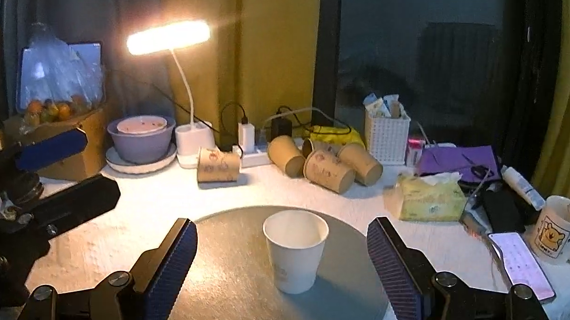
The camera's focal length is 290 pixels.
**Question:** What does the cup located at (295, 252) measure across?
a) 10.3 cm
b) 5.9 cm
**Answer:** b

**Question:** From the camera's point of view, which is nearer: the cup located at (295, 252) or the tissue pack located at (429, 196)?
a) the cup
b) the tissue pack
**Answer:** a

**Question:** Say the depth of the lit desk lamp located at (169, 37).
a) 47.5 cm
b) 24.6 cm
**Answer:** a

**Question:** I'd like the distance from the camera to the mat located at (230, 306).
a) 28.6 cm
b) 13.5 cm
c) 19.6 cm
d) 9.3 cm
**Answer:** a

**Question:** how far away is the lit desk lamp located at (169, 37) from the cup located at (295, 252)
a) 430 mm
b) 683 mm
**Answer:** a

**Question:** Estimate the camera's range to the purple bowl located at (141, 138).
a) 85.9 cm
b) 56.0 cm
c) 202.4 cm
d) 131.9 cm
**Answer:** b

